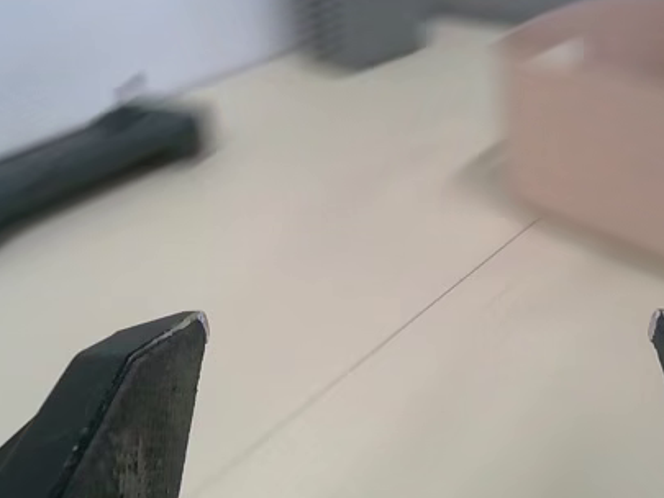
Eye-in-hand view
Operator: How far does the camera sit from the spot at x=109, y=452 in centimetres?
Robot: That's 6.6 cm.
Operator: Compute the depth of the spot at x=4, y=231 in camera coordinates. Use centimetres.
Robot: 45.0 cm, roughly.
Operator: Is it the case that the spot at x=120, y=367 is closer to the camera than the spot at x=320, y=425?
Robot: Yes
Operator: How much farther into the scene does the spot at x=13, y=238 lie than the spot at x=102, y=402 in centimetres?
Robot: Close to 37.6 cm.
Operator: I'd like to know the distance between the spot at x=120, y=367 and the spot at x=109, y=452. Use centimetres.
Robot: Straight line: 1.1 cm.
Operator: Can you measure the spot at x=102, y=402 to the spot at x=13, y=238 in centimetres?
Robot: Approximately 42.0 cm.
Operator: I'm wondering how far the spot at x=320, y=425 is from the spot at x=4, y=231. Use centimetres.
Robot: 29.5 cm or so.
